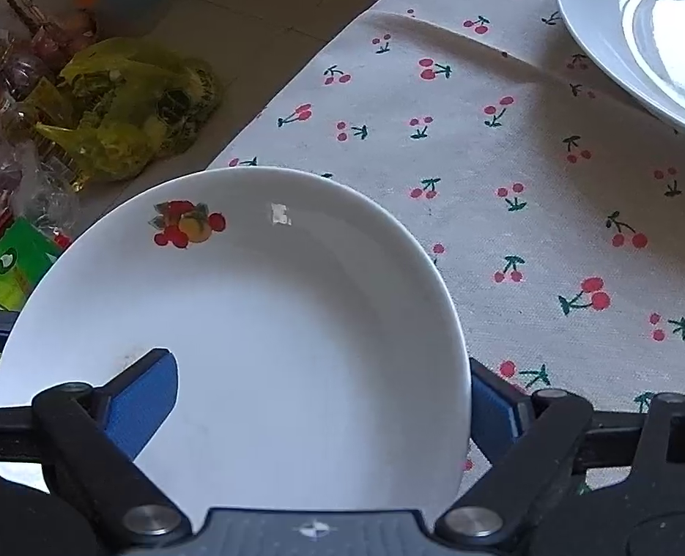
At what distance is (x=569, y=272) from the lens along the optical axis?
17.3 cm

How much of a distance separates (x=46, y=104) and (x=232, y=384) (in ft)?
3.598

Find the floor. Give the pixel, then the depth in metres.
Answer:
(235, 36), 1.182 metres

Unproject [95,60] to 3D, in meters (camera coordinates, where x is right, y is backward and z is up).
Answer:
(-0.491, -0.946, 0.429)

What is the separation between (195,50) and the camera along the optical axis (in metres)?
1.204

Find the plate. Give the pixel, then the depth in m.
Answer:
(260, 320), 0.173 m

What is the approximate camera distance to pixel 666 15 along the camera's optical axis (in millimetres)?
203

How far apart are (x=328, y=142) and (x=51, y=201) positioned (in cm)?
78.7

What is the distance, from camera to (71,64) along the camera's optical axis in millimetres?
959

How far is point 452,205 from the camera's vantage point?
0.199 metres

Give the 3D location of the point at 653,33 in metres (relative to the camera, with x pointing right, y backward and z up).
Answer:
(0.144, -0.202, 0.108)

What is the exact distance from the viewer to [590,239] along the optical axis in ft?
0.577

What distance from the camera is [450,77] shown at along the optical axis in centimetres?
22.6

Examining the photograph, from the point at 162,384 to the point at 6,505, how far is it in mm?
70

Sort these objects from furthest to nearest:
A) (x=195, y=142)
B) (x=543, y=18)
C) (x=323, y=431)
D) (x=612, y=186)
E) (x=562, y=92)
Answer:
(x=195, y=142) → (x=543, y=18) → (x=562, y=92) → (x=612, y=186) → (x=323, y=431)

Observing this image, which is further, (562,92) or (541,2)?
(541,2)

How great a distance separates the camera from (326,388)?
0.156 meters

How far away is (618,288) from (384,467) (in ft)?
0.318

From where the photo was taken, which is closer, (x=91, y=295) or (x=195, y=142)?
(x=91, y=295)
